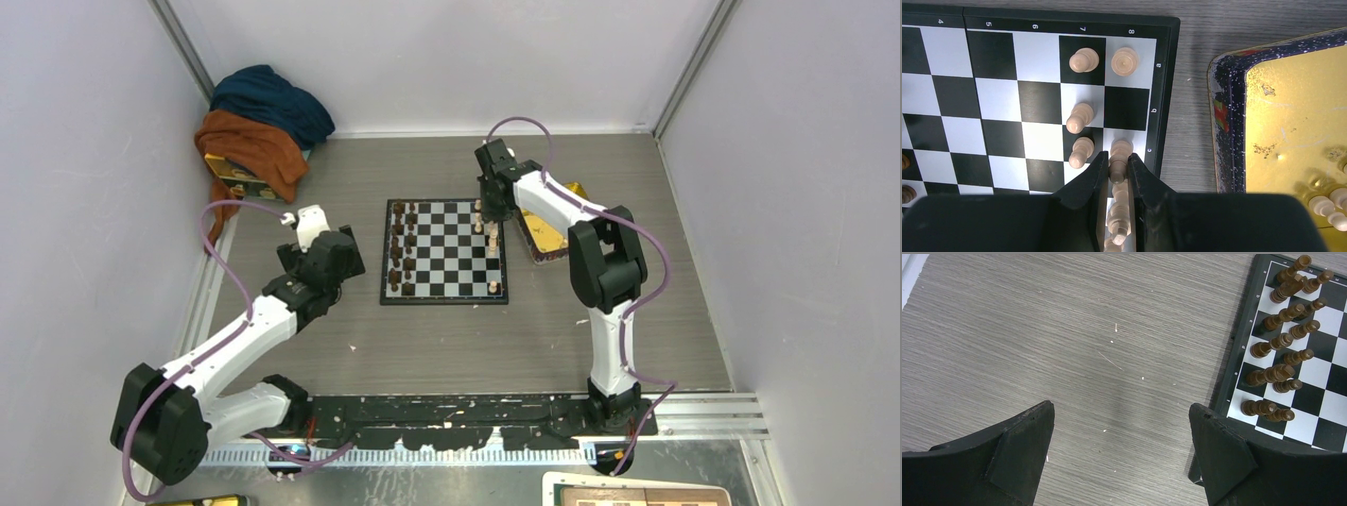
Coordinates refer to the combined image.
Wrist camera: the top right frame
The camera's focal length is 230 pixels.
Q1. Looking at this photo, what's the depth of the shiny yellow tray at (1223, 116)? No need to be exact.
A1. About 15 centimetres

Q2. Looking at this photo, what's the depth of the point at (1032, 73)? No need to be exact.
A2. About 16 centimetres

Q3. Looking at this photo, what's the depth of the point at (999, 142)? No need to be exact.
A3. About 18 centimetres

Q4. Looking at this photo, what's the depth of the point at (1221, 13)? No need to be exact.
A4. About 15 centimetres

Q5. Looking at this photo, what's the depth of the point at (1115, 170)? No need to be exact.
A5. About 13 centimetres

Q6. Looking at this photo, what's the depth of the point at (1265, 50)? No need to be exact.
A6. About 12 centimetres

